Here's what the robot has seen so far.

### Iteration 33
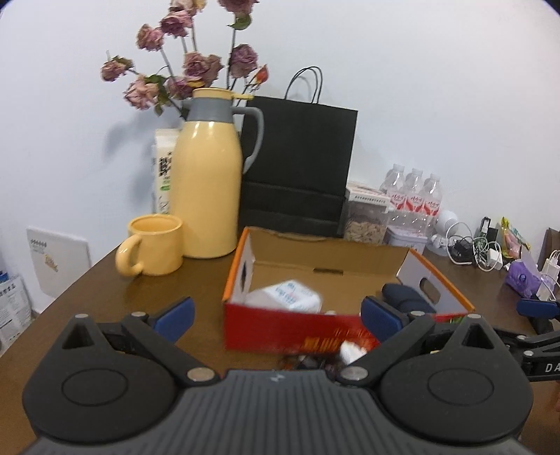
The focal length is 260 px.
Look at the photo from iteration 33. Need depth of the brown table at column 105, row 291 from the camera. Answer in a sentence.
The distance from the camera to the brown table at column 105, row 291 is 33 centimetres.

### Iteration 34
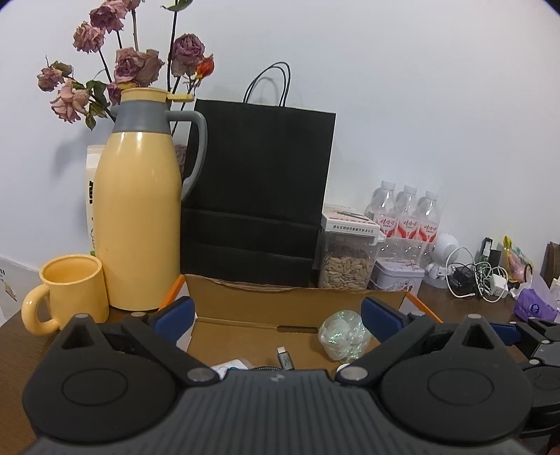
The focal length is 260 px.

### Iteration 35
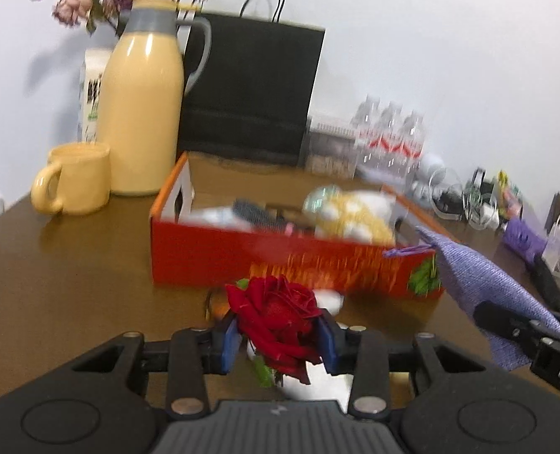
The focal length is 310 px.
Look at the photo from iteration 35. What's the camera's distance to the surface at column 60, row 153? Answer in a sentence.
The surface at column 60, row 153 sits 36 centimetres from the camera.
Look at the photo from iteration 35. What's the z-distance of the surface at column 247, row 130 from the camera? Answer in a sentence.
The estimated depth of the surface at column 247, row 130 from the camera is 58 centimetres.
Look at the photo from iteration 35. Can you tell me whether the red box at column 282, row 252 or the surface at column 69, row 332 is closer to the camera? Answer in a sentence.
Checking the red box at column 282, row 252 against the surface at column 69, row 332, the one with less depth is the surface at column 69, row 332.
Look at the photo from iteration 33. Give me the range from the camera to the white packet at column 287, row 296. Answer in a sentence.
From where the picture was taken, the white packet at column 287, row 296 is about 32 centimetres away.
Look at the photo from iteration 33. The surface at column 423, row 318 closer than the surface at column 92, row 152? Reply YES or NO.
YES.
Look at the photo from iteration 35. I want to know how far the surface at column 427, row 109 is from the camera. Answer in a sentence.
From the lens, the surface at column 427, row 109 is about 71 centimetres away.
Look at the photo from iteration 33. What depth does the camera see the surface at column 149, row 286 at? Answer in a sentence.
The range from the camera to the surface at column 149, row 286 is 37 centimetres.
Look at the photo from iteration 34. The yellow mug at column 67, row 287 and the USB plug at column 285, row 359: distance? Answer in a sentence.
The distance from the yellow mug at column 67, row 287 to the USB plug at column 285, row 359 is 26 centimetres.
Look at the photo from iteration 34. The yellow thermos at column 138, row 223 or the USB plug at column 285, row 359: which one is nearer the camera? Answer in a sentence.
Out of the yellow thermos at column 138, row 223 and the USB plug at column 285, row 359, closest to the camera is the USB plug.
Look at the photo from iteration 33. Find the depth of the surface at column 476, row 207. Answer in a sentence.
Seen from the camera, the surface at column 476, row 207 lies at a depth of 70 centimetres.
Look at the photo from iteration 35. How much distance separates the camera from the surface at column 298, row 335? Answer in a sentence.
By my estimate, the surface at column 298, row 335 is 13 centimetres from the camera.
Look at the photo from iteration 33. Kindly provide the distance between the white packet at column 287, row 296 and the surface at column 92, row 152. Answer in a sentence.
Taking depth into account, the white packet at column 287, row 296 and the surface at column 92, row 152 are 78 centimetres apart.
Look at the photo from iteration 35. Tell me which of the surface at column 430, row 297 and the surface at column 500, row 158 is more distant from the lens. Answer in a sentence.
Comparing how far the surface at column 430, row 297 and the surface at column 500, row 158 are from the camera, the farther is the surface at column 500, row 158.
